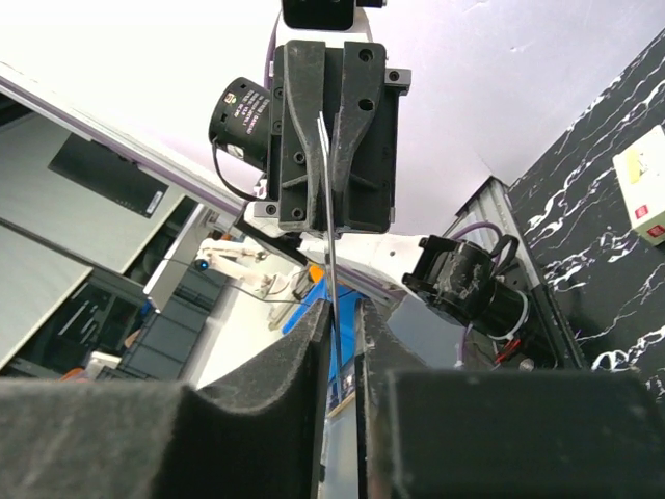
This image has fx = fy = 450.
Straight-line distance, pixel (103,243) to pixel (593,121) in cm? Return JSON.
Answer:
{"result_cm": 330.8}
Quick one: depth of pixel (103,243) in cm? Return JSON.
Answer:
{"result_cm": 325.9}
Say the depth of pixel (2,469). (Unit: cm) Return JSON.
Answer:
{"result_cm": 3.1}
which is deeper pixel (424,198) or pixel (604,363)
Return JSON.
Answer:
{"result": "pixel (424,198)"}
What is the true 3D distance from pixel (424,198) to pixel (114,138) in cm? Return JSON.
Answer:
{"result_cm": 51.8}
quick q: pixel (76,240) farther from cam than pixel (593,121)? Return JSON.
Answer:
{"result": true}
Is distance camera to pixel (114,138) smaller than 33 centimetres? Return JSON.
Answer:
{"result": false}
